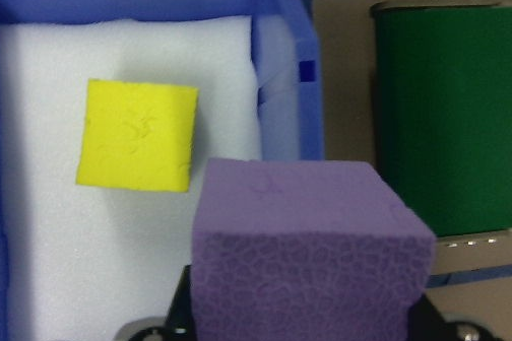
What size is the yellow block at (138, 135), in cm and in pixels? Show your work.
True size ≈ 6.0 cm
Edge pixels: (85, 130), (192, 140)
Size in pixels = √((192 - 85)² + (140 - 130)²) = 107 px
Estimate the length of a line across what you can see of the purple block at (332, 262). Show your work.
True size ≈ 6.3 cm
Edge pixels: (192, 260), (431, 264)
Size in pixels = √((431 - 192)² + (264 - 260)²) = 239 px
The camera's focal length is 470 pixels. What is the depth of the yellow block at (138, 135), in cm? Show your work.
Distance = focal length · true size / size in pixels = 470 · 6.0 / 107 = 26.4 cm
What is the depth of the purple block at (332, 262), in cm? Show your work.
Distance = focal length · true size / size in pixels = 470 · 6.3 / 239 = 12.4 cm
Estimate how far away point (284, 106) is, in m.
0.261
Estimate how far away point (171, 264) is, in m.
0.324
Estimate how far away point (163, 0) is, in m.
0.321
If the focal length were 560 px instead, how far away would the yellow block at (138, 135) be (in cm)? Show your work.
Distance = focal length · true size / size in pixels = 560 · 6.0 / 107 = 31.4 cm
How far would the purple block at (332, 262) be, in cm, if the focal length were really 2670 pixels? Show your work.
Distance = focal length · true size / size in pixels = 2670 · 6.3 / 239 = 70.4 cm
